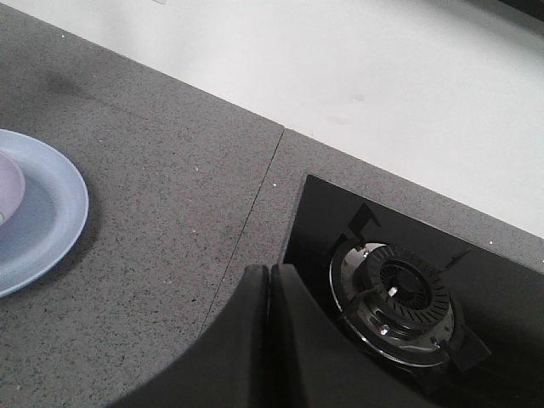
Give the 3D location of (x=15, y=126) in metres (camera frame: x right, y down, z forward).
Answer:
(-0.320, -0.081, 0.530)

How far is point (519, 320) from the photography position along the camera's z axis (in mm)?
570

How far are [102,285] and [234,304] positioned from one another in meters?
0.375

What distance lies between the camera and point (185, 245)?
49.0 cm

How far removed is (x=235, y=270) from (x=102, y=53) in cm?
45.3

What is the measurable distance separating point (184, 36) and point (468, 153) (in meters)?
0.493

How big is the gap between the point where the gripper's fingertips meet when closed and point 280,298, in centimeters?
2.5

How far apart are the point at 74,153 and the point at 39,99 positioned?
4.45 inches

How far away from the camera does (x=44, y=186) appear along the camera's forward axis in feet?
1.536

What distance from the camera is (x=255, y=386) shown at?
64 millimetres

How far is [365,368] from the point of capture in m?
0.069

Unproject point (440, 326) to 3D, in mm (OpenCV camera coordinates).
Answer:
(201, 162, 501)

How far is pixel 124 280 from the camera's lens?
0.434m

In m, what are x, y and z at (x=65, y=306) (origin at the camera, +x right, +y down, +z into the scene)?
(-0.193, 0.109, 0.397)

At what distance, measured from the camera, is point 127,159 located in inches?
21.88

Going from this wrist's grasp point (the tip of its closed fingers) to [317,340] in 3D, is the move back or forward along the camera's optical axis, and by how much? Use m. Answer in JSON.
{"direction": "back", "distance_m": 0.042}

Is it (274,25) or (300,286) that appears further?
(274,25)

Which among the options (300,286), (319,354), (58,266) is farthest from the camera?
(58,266)

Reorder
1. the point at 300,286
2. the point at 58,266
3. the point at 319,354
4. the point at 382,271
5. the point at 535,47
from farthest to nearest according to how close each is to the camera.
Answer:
1. the point at 535,47
2. the point at 382,271
3. the point at 58,266
4. the point at 300,286
5. the point at 319,354

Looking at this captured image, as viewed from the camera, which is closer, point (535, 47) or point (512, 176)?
point (535, 47)

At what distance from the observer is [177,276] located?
1.500ft

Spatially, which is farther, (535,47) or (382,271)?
(535,47)

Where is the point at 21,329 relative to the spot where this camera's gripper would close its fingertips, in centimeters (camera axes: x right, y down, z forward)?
(-21.8, 9.1, 24.9)

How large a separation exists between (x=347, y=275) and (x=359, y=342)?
8.2 cm

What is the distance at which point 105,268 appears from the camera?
437 mm

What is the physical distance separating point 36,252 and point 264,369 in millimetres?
393

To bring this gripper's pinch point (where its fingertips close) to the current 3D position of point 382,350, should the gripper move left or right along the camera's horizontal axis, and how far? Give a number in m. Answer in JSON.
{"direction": "right", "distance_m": 0.122}
